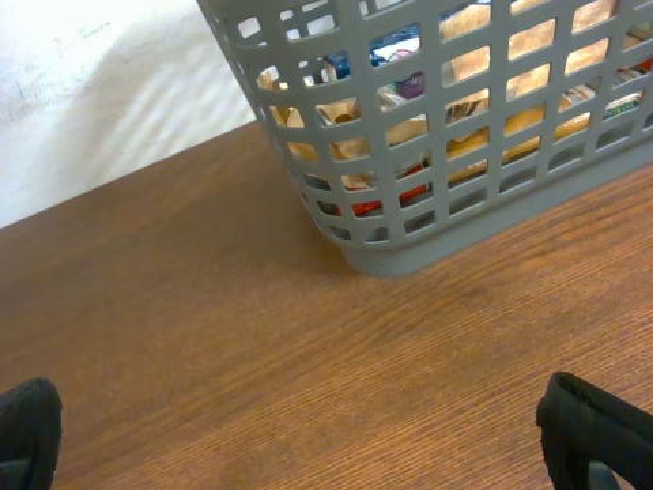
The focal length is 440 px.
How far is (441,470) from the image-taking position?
0.723 ft

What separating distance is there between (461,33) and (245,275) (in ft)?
0.801

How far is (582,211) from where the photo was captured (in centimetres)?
32.2

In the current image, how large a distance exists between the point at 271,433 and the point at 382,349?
0.278 feet

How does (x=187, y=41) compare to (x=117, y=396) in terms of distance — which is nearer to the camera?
(x=117, y=396)

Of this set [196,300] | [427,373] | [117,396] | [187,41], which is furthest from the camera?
[187,41]

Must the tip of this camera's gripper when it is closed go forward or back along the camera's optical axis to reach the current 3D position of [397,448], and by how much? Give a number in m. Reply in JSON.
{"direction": "forward", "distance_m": 0.139}

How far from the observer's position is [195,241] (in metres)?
0.428

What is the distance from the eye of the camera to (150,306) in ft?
1.229

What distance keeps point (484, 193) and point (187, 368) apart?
23.9 centimetres

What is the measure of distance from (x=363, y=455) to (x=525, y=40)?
0.237 metres

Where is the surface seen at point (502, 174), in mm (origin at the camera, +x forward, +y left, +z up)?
(283, -112, 45)

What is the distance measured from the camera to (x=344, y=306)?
316 millimetres

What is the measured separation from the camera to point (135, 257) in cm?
43.7

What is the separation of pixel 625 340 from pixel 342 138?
0.625ft

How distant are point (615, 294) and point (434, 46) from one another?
18.3cm

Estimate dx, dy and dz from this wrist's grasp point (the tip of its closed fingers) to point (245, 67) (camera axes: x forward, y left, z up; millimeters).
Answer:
(114, 36, 118)

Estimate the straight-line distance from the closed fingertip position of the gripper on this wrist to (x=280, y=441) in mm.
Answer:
179

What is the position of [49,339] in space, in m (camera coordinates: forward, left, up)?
(0.379, 0.242, -0.083)

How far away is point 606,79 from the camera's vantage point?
26.0 centimetres

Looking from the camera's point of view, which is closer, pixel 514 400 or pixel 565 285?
pixel 514 400

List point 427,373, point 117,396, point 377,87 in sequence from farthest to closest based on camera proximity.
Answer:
point 117,396
point 427,373
point 377,87

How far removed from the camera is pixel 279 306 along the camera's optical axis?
333 millimetres

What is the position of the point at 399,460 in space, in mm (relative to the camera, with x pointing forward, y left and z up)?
(229, -38, -112)

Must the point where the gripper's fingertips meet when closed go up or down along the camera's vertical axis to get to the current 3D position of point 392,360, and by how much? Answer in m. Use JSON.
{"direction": "down", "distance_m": 0.037}

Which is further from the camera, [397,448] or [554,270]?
[554,270]

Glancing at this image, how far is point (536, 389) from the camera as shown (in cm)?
23.7
